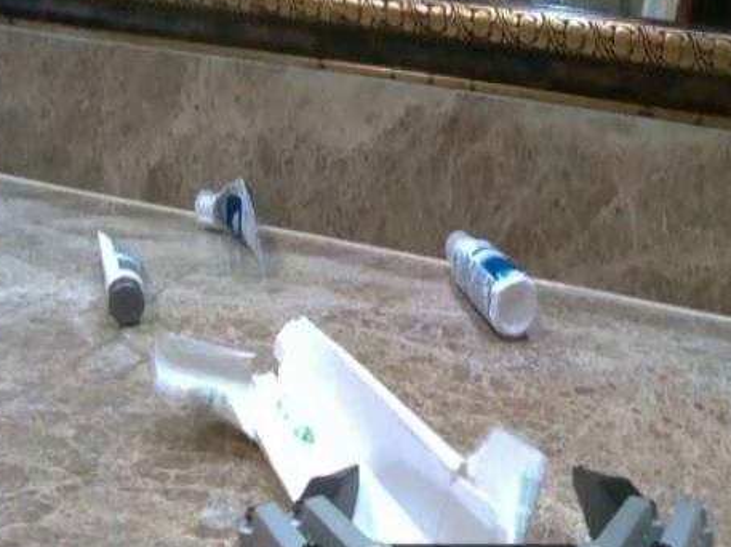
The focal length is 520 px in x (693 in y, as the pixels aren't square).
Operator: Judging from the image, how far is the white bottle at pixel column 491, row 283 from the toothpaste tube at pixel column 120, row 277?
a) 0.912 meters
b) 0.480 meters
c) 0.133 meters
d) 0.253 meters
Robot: d
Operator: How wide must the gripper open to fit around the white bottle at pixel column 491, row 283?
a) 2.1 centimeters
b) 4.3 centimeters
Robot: b
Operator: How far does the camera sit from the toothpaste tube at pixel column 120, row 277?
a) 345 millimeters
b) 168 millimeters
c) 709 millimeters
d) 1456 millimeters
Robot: a
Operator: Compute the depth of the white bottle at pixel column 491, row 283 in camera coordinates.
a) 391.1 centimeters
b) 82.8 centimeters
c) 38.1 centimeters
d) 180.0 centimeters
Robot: c
